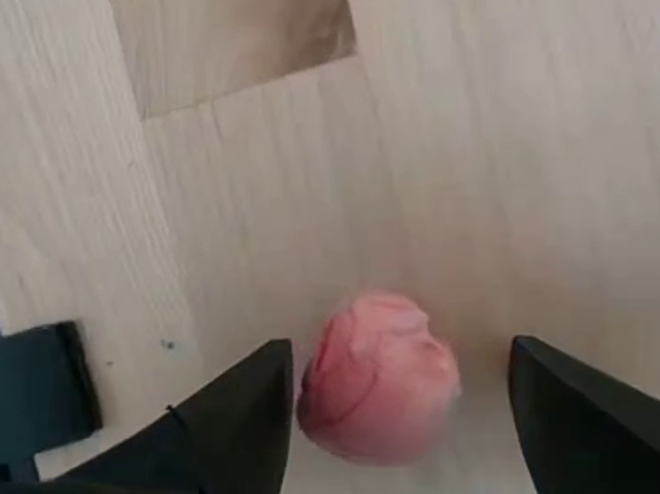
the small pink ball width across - 25 mm.
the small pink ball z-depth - 96 mm.
